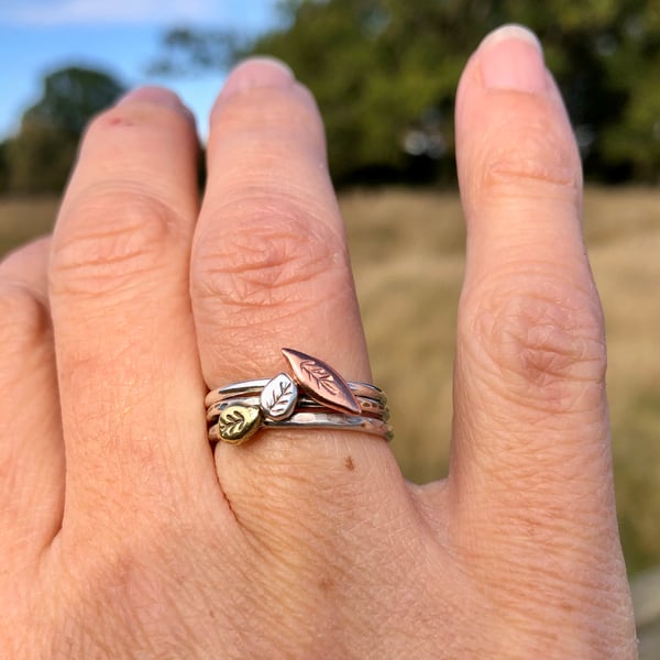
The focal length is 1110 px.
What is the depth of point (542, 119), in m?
0.145
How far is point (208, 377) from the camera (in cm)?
12.9
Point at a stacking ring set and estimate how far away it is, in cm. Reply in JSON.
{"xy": [297, 404], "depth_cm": 12.3}
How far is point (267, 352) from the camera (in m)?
0.126
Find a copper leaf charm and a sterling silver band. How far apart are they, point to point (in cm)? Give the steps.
Copper leaf charm: pixel (321, 382), depth ≈ 12.2 cm
Sterling silver band: pixel (321, 424), depth ≈ 12.3 cm
Difference across the image ≈ 0.5 cm
Depth difference = 12.3 - 12.2 = 0.1 cm
Distance = √(difference across the image² + depth difference²) = √(0.5² + 0.1²) = 0.5 cm
